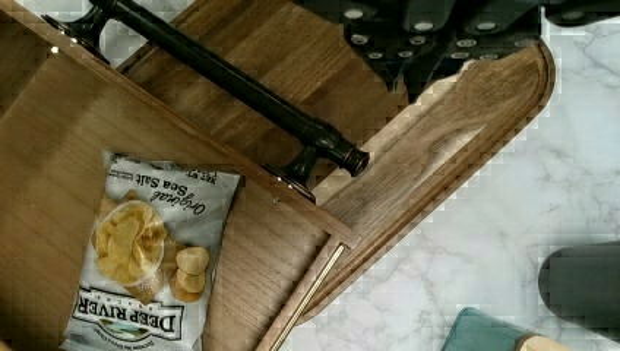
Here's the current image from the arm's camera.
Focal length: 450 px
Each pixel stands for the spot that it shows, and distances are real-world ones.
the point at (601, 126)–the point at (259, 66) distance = 34.2 centimeters
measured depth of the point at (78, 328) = 37.5 centimeters
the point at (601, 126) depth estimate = 44.1 centimeters
